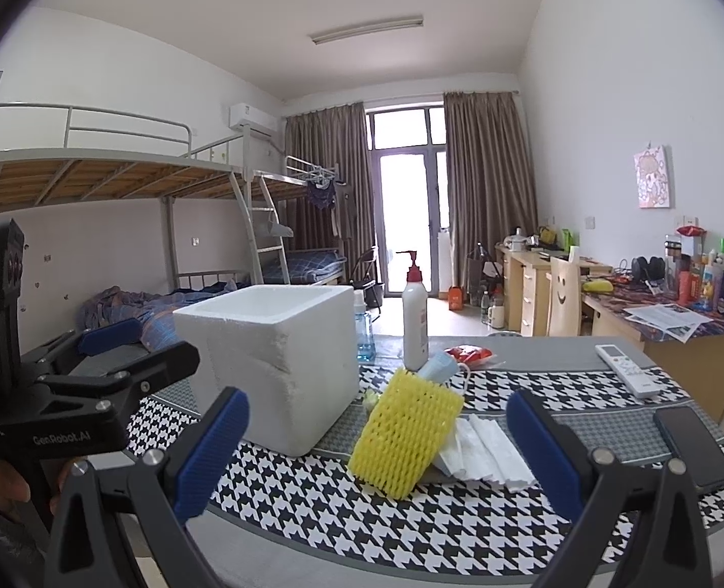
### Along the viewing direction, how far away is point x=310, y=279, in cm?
about 338.5 cm

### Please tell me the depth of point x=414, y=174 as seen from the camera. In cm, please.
about 400.1 cm

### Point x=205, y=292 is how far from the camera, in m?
about 1.893 m

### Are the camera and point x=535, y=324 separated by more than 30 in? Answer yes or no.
yes

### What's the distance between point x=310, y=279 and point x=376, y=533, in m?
about 3.250 m

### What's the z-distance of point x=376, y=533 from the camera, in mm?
about 207 mm

